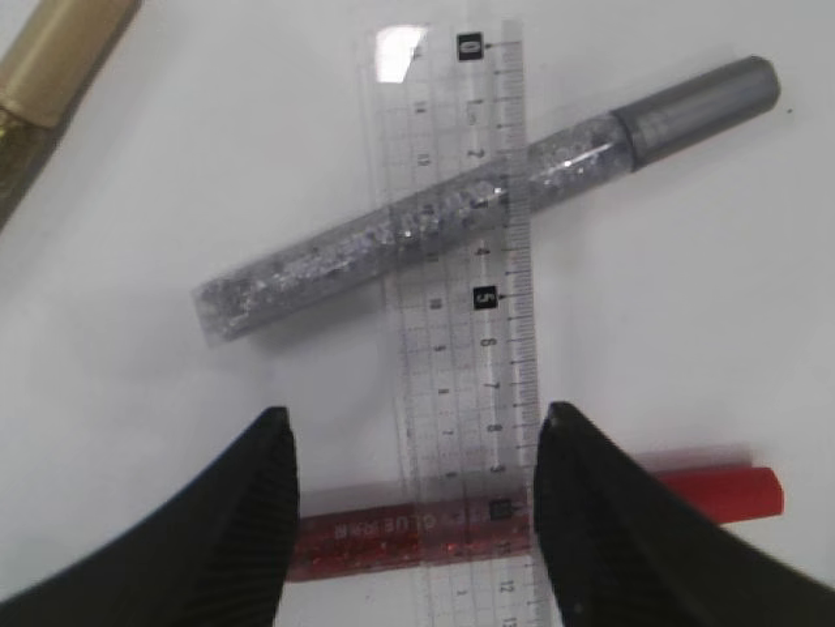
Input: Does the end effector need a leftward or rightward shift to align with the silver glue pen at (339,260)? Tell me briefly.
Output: Hmm, left.
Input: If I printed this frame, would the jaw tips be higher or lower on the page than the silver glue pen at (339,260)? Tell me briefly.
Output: In the frame, the jaw tips appear lower than the silver glue pen at (339,260).
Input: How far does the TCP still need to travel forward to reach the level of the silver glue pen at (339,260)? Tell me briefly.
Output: Something like 2.4 cm.
